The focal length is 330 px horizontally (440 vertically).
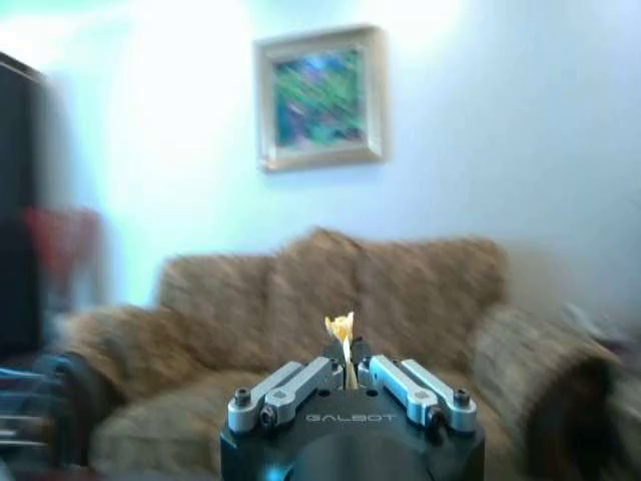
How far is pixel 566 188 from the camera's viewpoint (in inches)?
75.67

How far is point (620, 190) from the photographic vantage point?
187.6cm

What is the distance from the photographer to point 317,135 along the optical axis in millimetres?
2172

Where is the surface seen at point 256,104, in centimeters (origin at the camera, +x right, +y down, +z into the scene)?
(-45.5, -72.4, 223.1)

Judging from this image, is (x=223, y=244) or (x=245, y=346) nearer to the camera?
(x=245, y=346)

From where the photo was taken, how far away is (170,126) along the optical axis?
235.1 centimetres

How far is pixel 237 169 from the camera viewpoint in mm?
2264

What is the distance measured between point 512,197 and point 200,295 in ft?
6.33

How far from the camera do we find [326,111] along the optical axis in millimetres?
2156

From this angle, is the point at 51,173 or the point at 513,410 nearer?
the point at 513,410

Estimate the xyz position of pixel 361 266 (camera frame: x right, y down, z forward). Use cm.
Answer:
(21.2, 8.5, 184.2)

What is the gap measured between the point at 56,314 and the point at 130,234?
2.006 ft

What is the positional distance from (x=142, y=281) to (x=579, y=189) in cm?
290.2

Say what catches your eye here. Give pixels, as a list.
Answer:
- yellowish wrapper (341, 329)

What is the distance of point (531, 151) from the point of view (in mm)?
1959

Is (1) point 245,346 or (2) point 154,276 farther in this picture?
(2) point 154,276

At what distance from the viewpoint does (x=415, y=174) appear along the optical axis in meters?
2.08

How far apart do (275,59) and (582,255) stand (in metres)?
2.11
